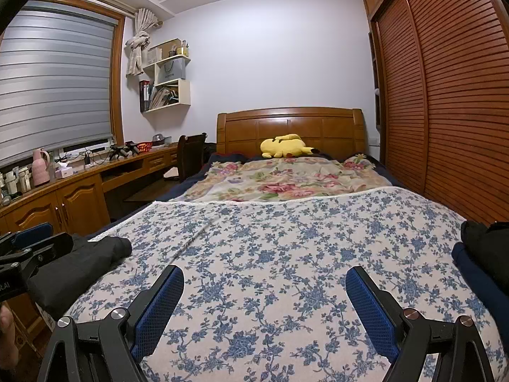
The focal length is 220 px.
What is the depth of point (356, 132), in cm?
192.7
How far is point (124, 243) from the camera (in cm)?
61.7
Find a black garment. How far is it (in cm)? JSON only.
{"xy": [87, 257], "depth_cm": 49.5}
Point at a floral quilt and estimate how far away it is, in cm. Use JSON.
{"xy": [301, 176], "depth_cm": 148.7}
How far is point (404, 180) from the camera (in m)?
1.216
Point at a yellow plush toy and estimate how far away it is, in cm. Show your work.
Pixel: (283, 146)
Opposite edges: (260, 147), (304, 144)
Apparent span = √((304 − 260)² + (147 − 144)²) = 44 px
Physical span ≈ 39.8 cm
Distance = focal length × physical span / apparent span = 220 × 39.8 / 44 = 199.0 cm
